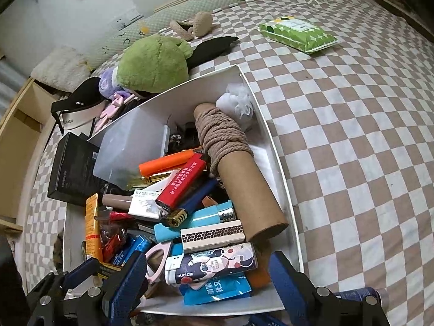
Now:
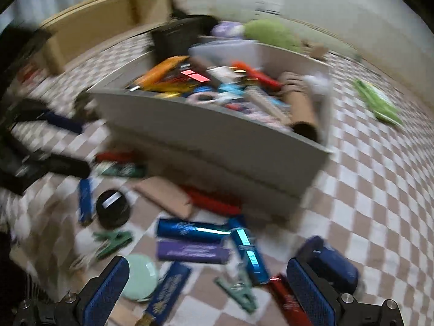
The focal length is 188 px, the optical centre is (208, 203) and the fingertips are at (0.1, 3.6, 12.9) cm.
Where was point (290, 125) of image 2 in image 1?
[250, 242]
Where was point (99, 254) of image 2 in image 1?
out of view
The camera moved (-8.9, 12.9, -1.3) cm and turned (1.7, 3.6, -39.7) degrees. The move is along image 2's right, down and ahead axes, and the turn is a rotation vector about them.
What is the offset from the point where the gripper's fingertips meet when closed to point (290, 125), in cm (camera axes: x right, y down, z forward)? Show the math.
Match in image 1: (250, 242)
Lens distortion: too large to triangulate
Depth ≈ 17.1 cm
Right of the camera ≈ 8.6 cm
Down from the camera ≈ -8.1 cm
Offset = (right, down, depth) − fingertips = (8.6, -8.1, 17.1) − (0.1, 3.6, 12.9) = (8.5, -11.7, 4.2) cm
Between the fingers? no
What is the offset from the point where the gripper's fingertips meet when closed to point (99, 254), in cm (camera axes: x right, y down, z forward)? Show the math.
Match in image 1: out of view, so can't triangulate
Depth ≈ 18.4 cm
Right of the camera ≈ -12.4 cm
Down from the camera ≈ 5.8 cm
Offset = (right, down, depth) − fingertips = (-12.4, 5.8, 18.4) − (0.1, 3.6, 12.9) = (-12.5, 2.2, 5.5) cm
Between the fingers? no
